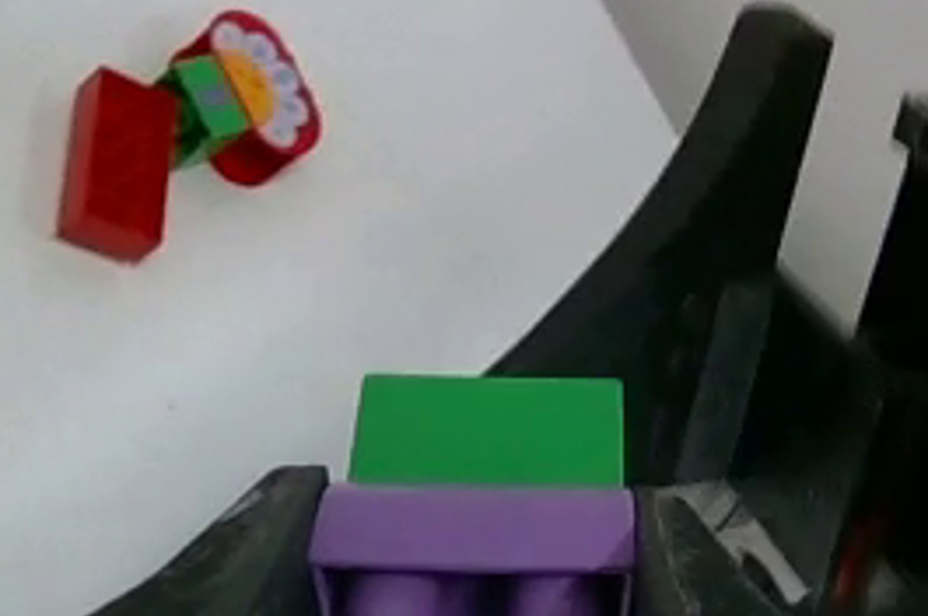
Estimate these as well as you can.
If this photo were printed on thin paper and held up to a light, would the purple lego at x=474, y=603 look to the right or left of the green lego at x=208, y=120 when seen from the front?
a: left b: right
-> b
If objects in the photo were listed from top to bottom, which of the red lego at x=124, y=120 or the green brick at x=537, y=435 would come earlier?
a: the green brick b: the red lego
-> b
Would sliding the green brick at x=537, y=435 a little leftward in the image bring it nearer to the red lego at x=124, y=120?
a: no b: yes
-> b
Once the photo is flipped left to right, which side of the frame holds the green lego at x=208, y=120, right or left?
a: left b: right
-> b
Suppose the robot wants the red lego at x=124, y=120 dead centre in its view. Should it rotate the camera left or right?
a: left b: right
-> a
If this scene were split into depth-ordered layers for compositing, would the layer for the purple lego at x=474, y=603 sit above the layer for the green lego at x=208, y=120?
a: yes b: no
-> a
